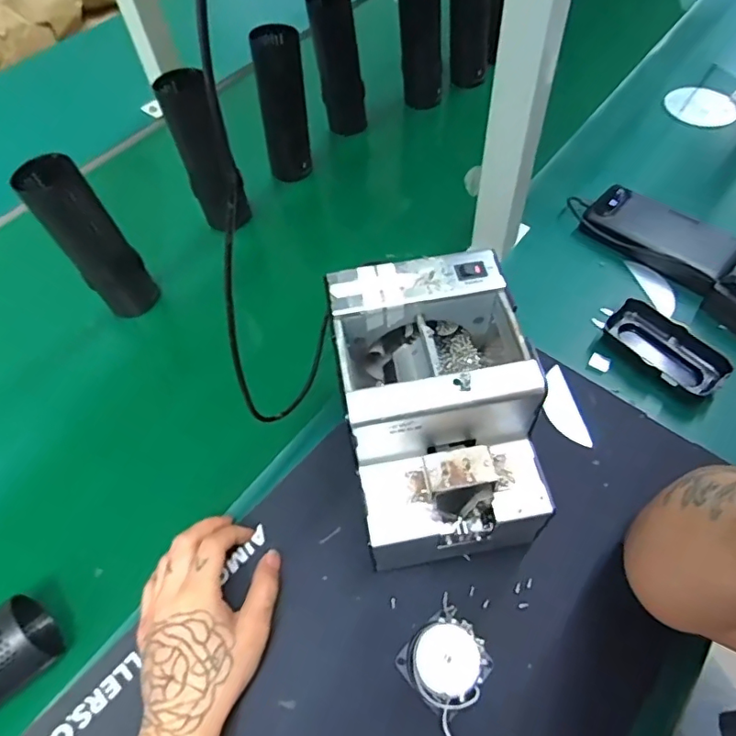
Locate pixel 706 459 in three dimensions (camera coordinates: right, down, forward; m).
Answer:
(0.289, 0.078, 0.447)

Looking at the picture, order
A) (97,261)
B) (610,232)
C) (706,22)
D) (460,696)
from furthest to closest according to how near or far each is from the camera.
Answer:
1. (706,22)
2. (610,232)
3. (97,261)
4. (460,696)

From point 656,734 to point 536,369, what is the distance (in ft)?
0.81

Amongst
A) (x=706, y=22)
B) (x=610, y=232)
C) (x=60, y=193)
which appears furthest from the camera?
(x=706, y=22)

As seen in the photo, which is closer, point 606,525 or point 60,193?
point 606,525

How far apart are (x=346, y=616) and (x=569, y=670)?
6.30 inches

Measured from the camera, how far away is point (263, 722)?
1.169ft

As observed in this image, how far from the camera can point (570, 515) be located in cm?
42.1

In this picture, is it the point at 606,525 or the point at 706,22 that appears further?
the point at 706,22

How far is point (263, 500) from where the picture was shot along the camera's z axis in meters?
0.44

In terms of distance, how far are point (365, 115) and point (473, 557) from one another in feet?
2.05

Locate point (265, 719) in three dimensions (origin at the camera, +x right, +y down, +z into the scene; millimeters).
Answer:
(-69, 236, 358)

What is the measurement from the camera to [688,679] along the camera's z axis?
35.4 cm

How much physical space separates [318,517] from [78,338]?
380mm

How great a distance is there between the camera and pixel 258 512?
43.7 cm

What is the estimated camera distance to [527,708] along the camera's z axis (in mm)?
349

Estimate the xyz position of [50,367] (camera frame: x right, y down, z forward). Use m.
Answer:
(-0.365, -0.001, 0.616)

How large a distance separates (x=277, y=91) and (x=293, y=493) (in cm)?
47.0

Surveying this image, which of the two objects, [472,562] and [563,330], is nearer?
[472,562]

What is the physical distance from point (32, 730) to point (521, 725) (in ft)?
1.08

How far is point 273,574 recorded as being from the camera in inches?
15.52

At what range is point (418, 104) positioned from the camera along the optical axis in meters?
0.78

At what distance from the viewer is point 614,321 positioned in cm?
51.2
